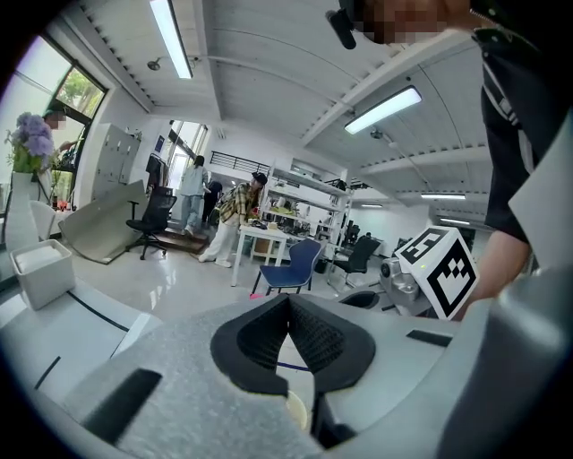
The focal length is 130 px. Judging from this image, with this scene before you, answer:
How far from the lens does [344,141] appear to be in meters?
2.53

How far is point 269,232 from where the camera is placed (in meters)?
1.72

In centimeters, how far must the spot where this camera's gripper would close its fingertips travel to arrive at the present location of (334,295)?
218.2

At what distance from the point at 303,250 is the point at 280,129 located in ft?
9.19

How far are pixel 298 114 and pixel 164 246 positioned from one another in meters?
3.43

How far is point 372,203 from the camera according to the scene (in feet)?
17.41

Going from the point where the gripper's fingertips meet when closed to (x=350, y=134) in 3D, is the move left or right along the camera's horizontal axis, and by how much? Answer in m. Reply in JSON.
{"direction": "right", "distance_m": 1.260}

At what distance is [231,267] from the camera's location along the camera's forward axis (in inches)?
80.49

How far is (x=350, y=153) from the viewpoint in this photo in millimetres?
2957

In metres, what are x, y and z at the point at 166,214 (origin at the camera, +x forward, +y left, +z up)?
(1.733, 1.911, 0.196)

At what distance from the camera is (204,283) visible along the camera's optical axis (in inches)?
56.09

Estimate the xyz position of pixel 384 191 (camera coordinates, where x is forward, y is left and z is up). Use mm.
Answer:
(3920, -3293, 1201)

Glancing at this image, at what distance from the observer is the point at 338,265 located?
2183 mm

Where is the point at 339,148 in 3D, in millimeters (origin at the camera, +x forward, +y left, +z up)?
(2863, -1269, 1883)

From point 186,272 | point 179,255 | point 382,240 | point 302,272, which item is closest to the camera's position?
point 302,272

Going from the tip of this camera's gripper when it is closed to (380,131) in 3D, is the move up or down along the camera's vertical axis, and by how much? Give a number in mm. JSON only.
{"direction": "up", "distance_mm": 1504}

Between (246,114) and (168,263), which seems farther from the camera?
(246,114)

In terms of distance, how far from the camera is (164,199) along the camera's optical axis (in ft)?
6.02

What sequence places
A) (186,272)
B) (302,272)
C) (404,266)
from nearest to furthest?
(404,266) < (302,272) < (186,272)

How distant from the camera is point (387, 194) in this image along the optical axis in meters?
3.99

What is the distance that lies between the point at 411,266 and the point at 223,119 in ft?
11.75

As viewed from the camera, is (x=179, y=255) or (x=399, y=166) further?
(x=399, y=166)

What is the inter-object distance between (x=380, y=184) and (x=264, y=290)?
179.96 inches

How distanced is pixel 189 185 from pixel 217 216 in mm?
1072

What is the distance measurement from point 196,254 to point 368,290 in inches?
102.30

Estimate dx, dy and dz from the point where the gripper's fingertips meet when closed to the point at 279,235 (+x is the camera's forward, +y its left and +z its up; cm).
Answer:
(159.7, 9.5, -5.1)

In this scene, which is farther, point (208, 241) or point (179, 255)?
point (208, 241)
